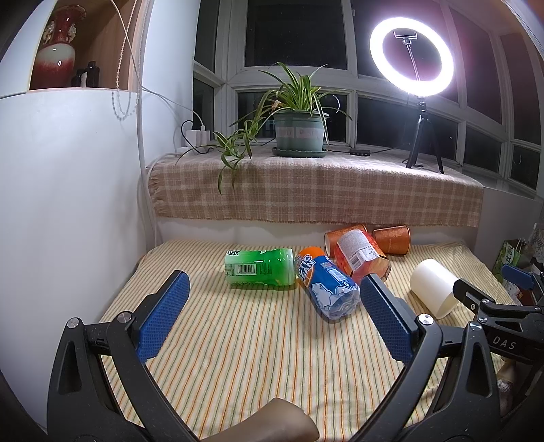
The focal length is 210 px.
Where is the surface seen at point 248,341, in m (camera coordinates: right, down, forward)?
(-0.033, 0.171, 0.247)

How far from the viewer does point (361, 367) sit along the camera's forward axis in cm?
19.7

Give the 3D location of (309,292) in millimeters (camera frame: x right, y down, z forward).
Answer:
(59, 121, 314)

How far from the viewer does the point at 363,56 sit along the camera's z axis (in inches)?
34.15

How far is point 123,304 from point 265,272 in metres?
0.268

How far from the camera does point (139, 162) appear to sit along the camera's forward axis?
1.431ft

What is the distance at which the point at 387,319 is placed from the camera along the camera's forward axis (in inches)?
2.80

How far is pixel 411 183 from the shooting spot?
15.85 inches

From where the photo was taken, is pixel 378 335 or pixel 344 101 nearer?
pixel 378 335

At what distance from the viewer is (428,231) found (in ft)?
1.465

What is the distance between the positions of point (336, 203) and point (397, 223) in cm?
17.2

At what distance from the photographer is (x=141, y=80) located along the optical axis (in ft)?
1.179

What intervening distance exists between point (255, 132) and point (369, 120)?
961 millimetres

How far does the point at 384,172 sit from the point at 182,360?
500 mm

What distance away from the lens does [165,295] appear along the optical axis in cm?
8.0

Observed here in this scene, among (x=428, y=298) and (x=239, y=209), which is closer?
(x=428, y=298)

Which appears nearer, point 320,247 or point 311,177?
point 311,177

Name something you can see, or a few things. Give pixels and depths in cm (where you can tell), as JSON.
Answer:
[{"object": "potted plant", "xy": [299, 129], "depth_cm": 47.9}, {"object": "plaid cloth", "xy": [306, 190], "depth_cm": 43.6}, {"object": "tripod", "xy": [416, 136], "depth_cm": 43.4}, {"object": "white cup", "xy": [432, 286], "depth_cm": 25.1}, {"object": "white wall", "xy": [68, 204]}]
